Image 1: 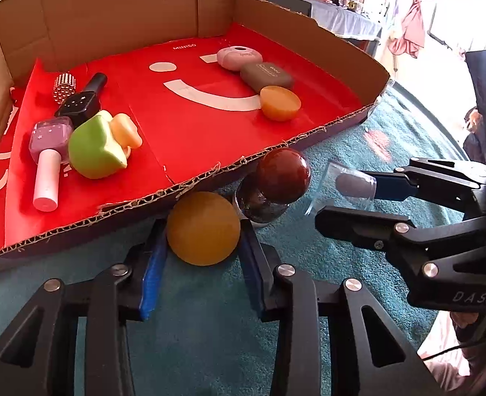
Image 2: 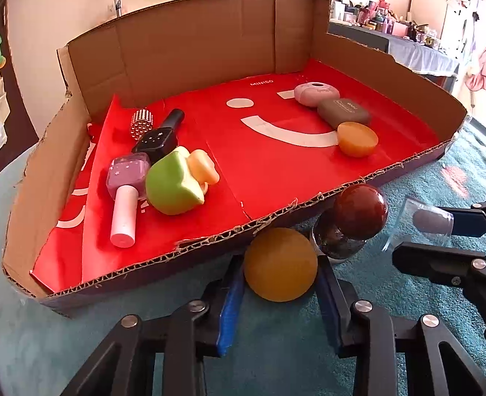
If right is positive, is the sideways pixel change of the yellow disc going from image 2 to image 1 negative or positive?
Negative.
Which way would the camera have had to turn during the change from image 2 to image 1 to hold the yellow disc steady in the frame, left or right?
Left.
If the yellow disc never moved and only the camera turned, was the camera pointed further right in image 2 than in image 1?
No.
